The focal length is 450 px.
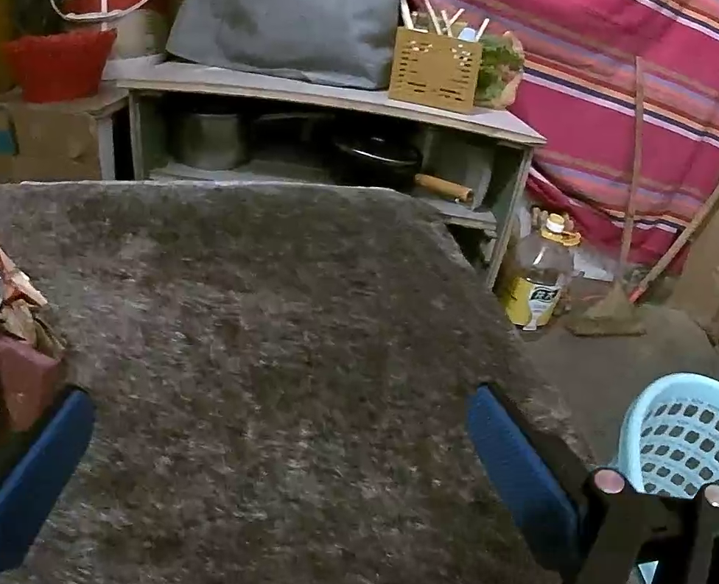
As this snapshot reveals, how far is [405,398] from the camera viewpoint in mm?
266

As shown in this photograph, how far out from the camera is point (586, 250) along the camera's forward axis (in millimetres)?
1333

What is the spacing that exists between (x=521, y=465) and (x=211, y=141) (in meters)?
0.886

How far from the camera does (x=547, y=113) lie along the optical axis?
3.651 ft

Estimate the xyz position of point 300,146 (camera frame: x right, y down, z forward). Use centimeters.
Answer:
(-13.0, -33.2, 99.3)

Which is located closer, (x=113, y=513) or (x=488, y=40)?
(x=113, y=513)

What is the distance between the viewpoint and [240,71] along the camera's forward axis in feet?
2.645

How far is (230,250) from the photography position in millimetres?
364

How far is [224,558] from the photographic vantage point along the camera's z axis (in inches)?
6.58

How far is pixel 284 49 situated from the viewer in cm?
75.1

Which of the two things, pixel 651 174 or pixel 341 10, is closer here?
pixel 341 10

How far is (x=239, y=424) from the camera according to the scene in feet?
0.753

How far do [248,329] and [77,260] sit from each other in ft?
0.529

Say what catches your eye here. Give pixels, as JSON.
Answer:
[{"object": "light blue basket", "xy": [717, 475]}]

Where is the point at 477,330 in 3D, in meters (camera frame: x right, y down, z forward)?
(0.087, 0.029, 0.327)

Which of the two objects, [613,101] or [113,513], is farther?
[613,101]

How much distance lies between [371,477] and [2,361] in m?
0.194

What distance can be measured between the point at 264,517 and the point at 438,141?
2.758ft
